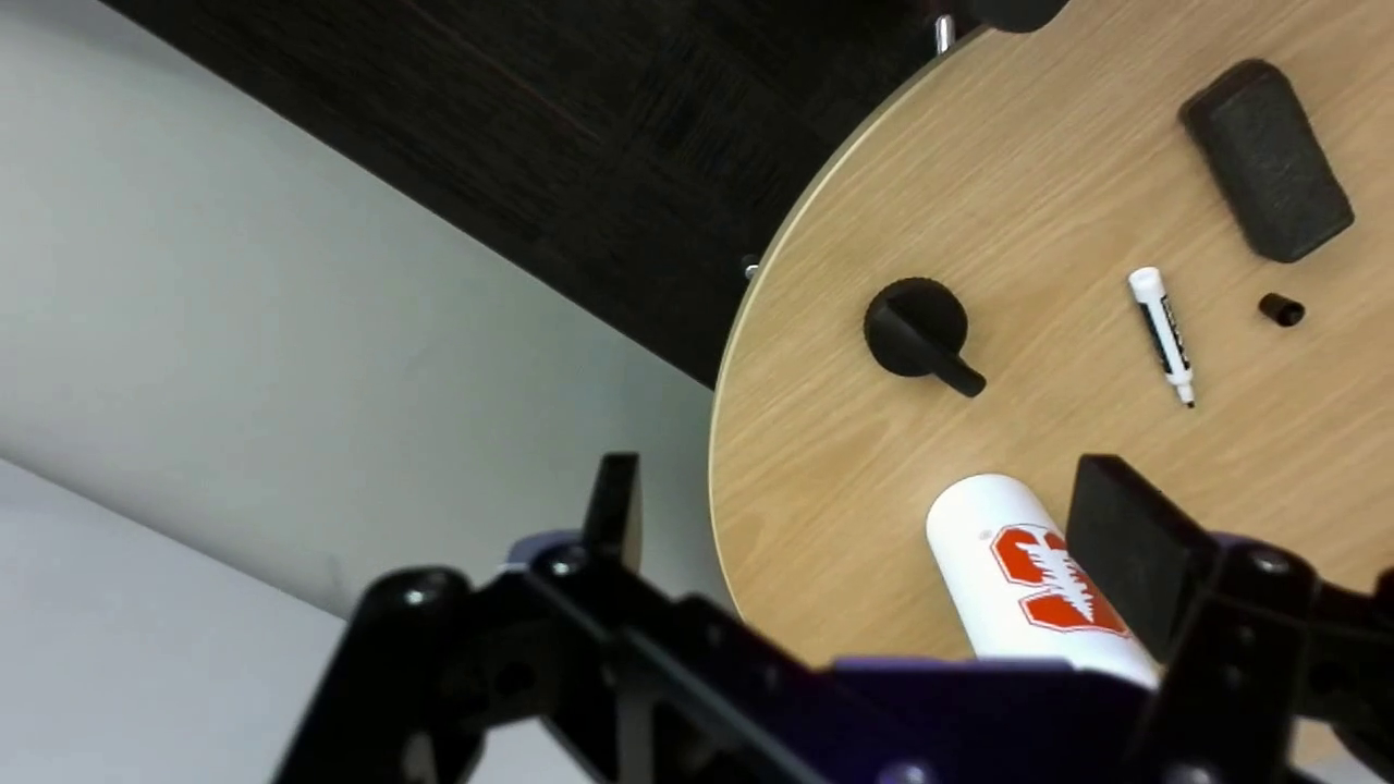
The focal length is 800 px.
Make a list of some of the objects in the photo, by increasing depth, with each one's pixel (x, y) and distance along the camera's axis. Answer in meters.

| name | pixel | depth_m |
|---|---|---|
| black whiteboard eraser | [1251, 129] | 0.484 |
| white bottle | [1011, 578] | 0.521 |
| black marker cap | [1284, 311] | 0.544 |
| white dry-erase marker | [1149, 292] | 0.544 |

